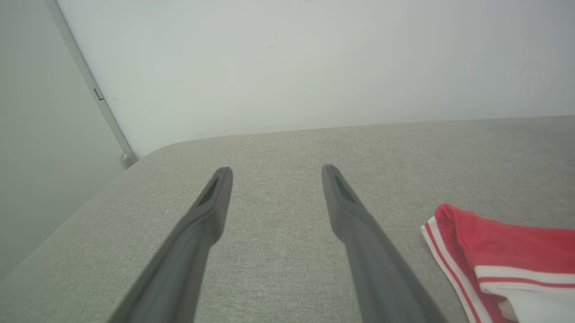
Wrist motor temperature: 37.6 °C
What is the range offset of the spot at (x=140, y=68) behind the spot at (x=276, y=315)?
46.2 centimeters
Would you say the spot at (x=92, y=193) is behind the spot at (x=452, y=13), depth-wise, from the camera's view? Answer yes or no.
yes
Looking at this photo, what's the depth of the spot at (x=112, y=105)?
72.1 centimeters
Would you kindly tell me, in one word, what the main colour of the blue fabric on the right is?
Red
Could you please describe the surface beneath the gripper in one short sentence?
It is a flat, grey, finely textured surface with a pale wall behind it.
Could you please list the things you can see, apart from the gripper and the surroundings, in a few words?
A folded cloth item with stripes
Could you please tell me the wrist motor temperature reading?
37.6 °C
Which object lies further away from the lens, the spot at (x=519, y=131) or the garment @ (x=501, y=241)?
the spot at (x=519, y=131)
